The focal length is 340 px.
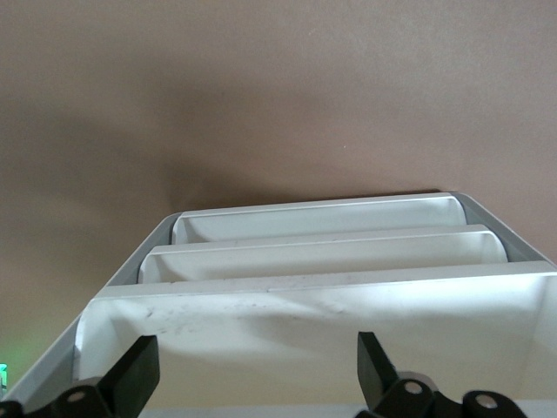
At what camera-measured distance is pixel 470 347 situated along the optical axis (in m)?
0.19

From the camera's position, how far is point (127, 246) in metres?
0.35

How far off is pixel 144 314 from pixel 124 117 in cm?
18.3

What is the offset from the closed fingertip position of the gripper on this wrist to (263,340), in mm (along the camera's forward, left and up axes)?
(32, 0, -12)

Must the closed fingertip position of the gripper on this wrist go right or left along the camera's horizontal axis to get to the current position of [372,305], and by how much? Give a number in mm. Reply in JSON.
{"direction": "right", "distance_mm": 59}

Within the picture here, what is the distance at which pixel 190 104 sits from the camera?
28.7cm

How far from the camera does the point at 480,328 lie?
18.0 centimetres

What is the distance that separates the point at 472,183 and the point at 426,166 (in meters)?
0.05

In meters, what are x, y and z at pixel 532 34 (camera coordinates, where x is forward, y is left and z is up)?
(0.253, -0.190, 0.135)

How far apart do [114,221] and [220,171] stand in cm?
12.5

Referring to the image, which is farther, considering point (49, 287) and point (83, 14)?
point (49, 287)

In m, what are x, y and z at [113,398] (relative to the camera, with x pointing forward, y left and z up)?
(0.112, 0.056, -0.062)

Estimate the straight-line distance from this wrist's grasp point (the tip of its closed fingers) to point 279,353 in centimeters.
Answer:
4.2

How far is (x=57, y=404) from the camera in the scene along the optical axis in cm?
10.0

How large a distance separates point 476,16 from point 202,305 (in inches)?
11.10

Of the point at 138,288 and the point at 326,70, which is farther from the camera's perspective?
the point at 326,70

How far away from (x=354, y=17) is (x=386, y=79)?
0.05 metres

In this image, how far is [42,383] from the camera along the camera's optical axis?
159 mm

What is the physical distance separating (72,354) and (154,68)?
218 millimetres

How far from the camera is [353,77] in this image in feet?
0.89

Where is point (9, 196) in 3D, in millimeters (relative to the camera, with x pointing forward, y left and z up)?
(333, 271, 16)

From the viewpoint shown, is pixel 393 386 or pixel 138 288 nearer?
pixel 393 386

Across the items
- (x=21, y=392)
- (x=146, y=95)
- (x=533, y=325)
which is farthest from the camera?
(x=146, y=95)

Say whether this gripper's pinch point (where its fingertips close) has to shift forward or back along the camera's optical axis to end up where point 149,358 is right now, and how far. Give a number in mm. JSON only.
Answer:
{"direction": "back", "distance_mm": 25}

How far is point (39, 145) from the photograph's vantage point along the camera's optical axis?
309 mm

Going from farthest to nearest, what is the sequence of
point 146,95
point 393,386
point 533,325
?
1. point 146,95
2. point 533,325
3. point 393,386

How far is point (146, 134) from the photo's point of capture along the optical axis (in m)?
0.30
